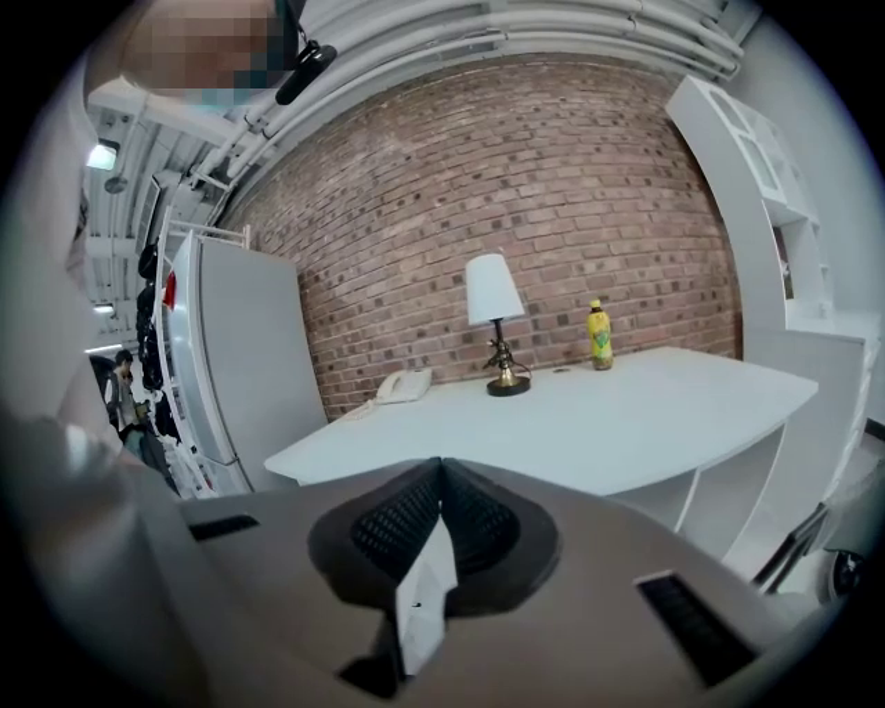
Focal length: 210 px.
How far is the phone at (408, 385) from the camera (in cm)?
77.4
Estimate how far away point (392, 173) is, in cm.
78.7
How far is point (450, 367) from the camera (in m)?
0.849
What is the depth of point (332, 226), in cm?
89.5
